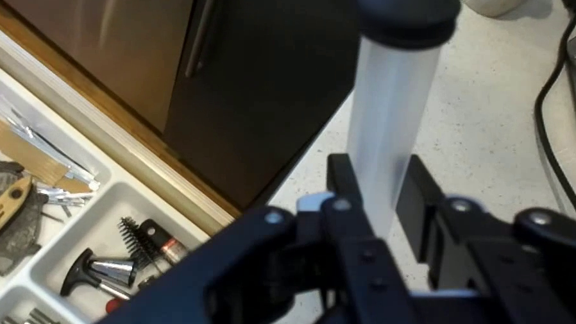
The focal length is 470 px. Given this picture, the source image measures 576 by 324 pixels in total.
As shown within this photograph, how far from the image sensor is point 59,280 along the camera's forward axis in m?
0.438

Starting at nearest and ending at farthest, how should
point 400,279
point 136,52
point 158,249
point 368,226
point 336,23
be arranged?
1. point 400,279
2. point 368,226
3. point 158,249
4. point 336,23
5. point 136,52

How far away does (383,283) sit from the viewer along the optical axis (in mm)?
91

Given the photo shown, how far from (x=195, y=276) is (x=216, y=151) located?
3.377ft

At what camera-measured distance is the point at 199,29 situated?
30.08 inches

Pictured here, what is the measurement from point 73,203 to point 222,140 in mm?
595

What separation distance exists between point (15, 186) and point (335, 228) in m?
0.424

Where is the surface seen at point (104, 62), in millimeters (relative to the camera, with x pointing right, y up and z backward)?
(-433, 236, -1104)

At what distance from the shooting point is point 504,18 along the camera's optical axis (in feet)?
1.843

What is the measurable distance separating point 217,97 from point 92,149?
494 mm

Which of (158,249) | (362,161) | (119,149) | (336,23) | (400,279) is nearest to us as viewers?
(400,279)

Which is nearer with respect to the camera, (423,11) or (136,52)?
(423,11)

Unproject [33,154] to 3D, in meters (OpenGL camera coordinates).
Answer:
(-0.255, 0.007, -0.473)

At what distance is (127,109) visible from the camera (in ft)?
4.041

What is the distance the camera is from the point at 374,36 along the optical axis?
0.419 feet

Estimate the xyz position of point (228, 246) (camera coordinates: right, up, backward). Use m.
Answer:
(-0.014, -0.019, -0.110)

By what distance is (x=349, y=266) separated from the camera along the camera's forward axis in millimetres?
96

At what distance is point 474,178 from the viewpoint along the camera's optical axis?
17.85 inches

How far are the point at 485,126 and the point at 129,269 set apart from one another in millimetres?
381

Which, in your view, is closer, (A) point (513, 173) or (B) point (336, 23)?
(A) point (513, 173)

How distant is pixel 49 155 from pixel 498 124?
0.464m

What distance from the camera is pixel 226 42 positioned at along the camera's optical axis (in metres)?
0.781

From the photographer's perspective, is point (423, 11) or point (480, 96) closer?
point (423, 11)
